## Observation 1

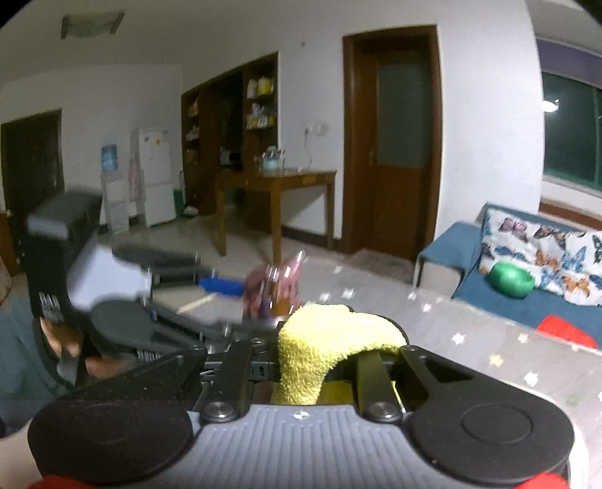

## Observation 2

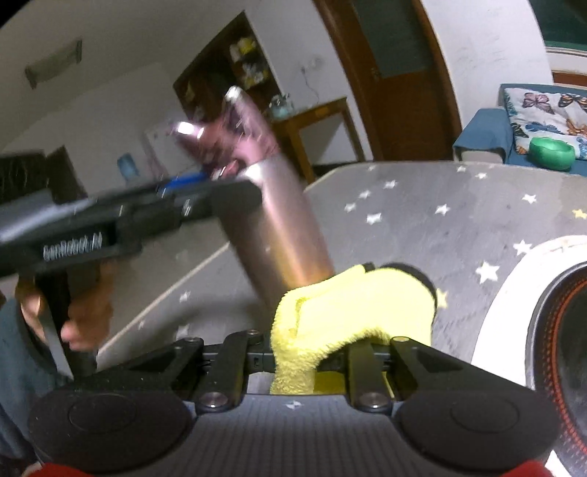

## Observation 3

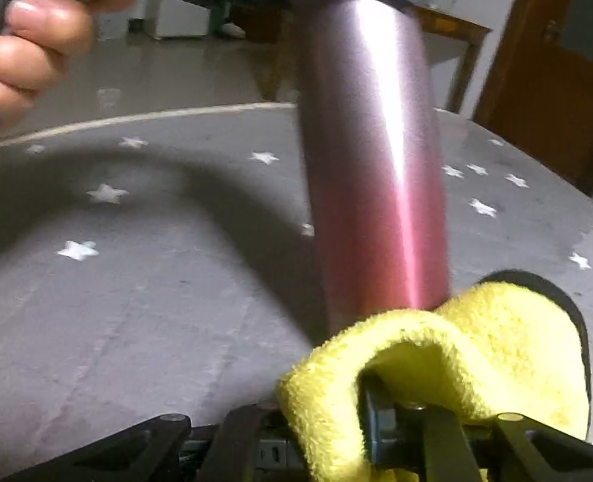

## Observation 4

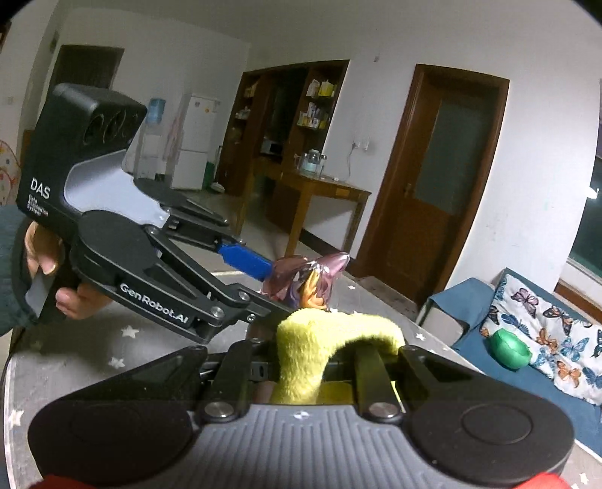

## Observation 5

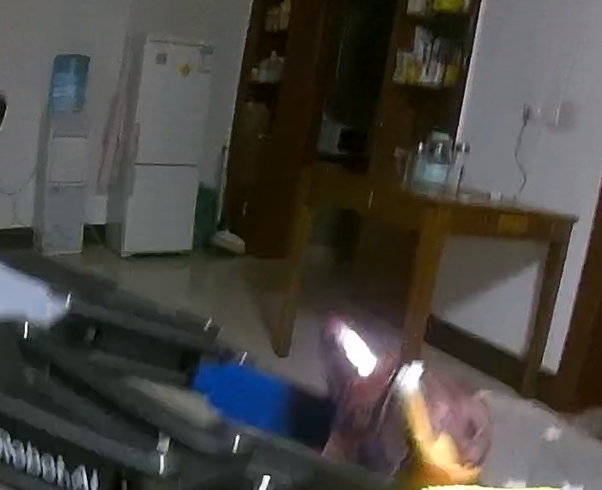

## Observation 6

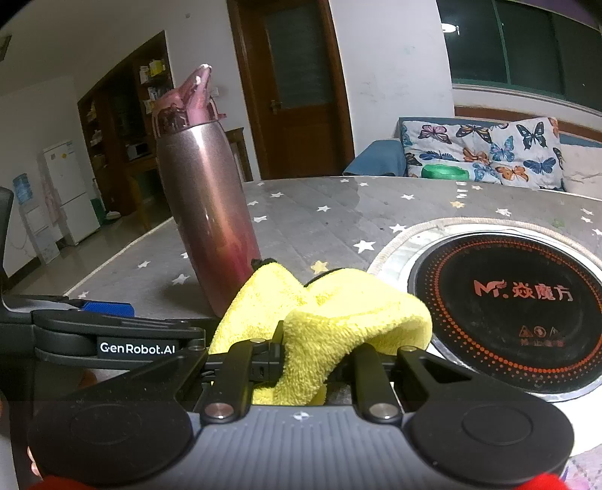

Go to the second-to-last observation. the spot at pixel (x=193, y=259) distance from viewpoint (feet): 13.4
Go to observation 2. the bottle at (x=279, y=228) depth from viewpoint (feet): 0.5
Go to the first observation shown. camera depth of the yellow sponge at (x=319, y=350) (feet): 0.3
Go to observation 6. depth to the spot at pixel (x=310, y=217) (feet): 1.3
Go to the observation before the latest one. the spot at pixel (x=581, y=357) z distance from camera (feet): 7.3
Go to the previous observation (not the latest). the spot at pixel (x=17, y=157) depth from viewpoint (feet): 13.0
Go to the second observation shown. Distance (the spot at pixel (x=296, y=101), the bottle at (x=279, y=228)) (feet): 8.8
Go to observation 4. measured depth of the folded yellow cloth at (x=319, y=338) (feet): 0.3
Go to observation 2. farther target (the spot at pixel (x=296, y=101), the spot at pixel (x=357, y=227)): spot at pixel (x=296, y=101)
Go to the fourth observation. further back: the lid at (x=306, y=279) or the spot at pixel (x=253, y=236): spot at pixel (x=253, y=236)
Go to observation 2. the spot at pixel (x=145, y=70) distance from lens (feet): 10.3
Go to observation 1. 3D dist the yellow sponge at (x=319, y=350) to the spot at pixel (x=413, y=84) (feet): 7.9
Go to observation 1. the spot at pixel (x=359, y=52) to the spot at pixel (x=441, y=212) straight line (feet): 4.9
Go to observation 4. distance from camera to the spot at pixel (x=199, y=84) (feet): 11.0
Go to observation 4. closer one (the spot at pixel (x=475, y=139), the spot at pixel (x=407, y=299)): spot at pixel (x=475, y=139)
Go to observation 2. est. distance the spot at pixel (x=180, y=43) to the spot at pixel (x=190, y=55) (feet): 1.1
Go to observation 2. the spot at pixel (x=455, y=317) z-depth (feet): 0.6
